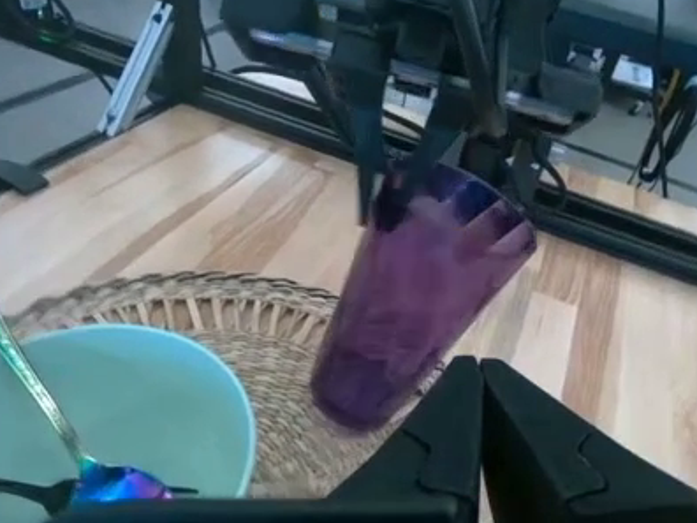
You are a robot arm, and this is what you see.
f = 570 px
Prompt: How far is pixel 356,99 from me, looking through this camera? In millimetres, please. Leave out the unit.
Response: 278

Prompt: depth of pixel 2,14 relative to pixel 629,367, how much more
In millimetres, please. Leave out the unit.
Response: 341

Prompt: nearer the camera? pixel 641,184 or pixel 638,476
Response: pixel 638,476

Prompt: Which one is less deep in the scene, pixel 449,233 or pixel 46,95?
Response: pixel 449,233

